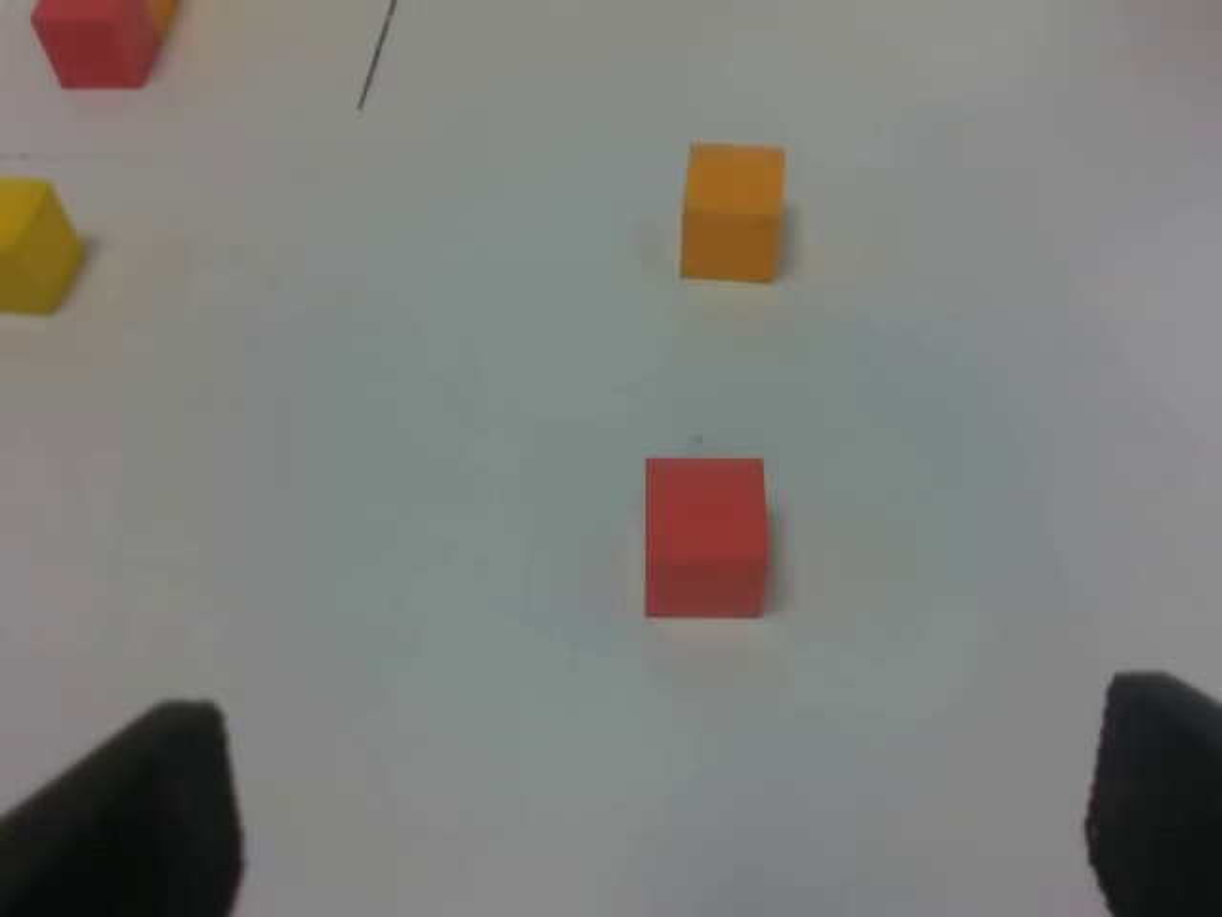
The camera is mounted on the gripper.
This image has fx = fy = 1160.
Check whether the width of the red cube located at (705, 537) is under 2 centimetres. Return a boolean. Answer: False
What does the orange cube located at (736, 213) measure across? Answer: 4.0 centimetres
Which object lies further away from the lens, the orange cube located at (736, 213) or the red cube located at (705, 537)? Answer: The orange cube
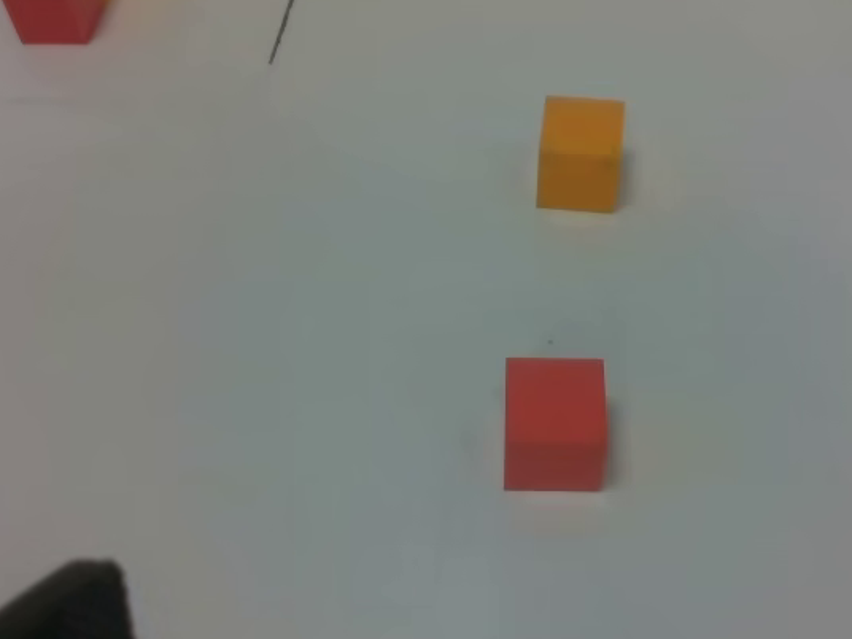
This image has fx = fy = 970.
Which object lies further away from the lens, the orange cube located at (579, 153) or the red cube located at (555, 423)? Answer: The orange cube
